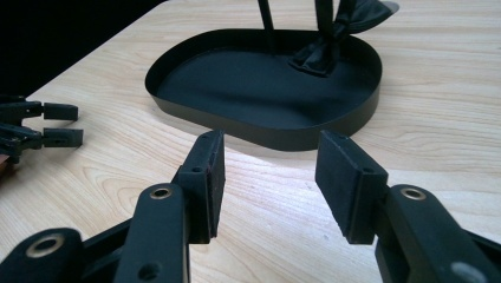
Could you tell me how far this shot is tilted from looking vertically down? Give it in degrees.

Approx. 44°.

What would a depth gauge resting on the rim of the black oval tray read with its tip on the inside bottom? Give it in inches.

Approx. 1.1 in.

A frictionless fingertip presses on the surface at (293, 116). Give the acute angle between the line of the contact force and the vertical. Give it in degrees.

Approx. 1°.

